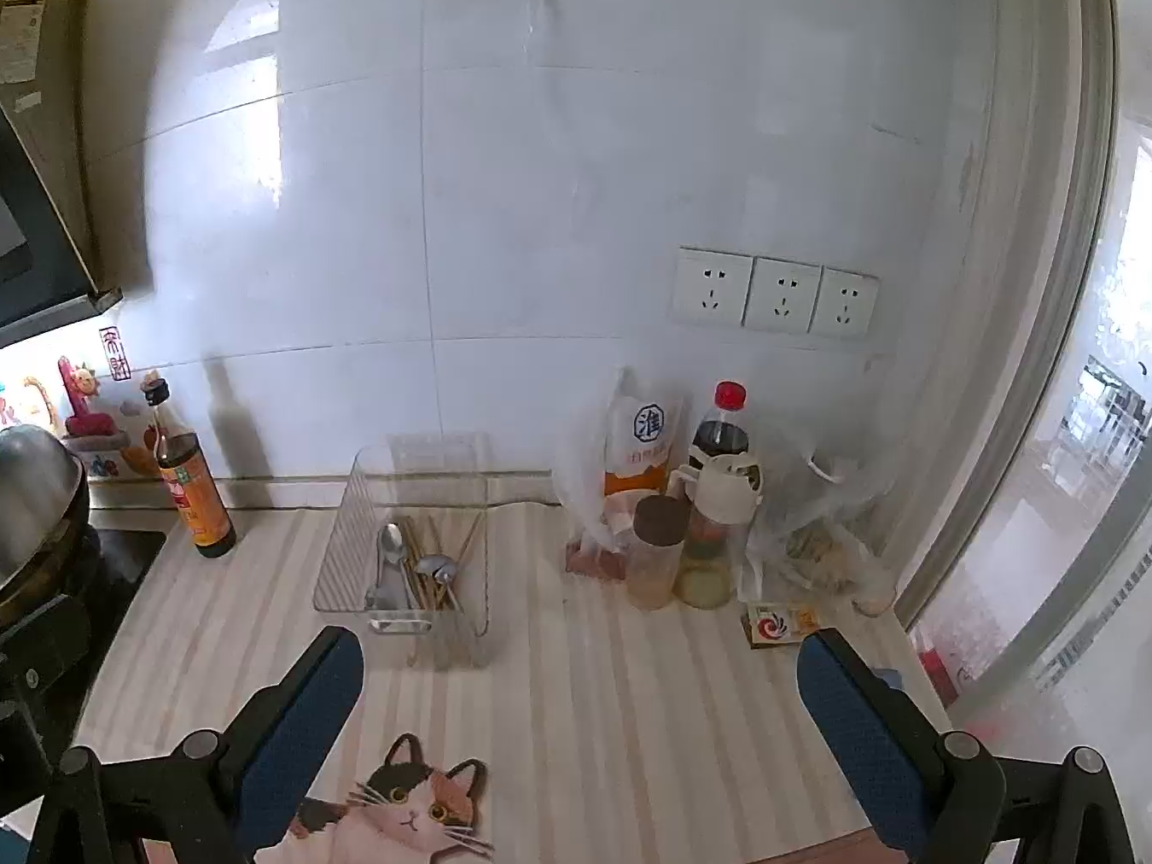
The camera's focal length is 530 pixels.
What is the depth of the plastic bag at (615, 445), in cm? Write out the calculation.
Physical size ≈ 23.4 cm
Edge pixels: (584, 573), (633, 373)
Apparent size = √((633 - 584)² + (573 - 373)²) = 206 px
Distance from the camera = focal length · physical size / apparent size = 530 · 23.4 / 206 = 60.2 cm
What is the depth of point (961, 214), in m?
0.455
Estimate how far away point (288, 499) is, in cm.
64.2
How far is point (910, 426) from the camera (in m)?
0.571
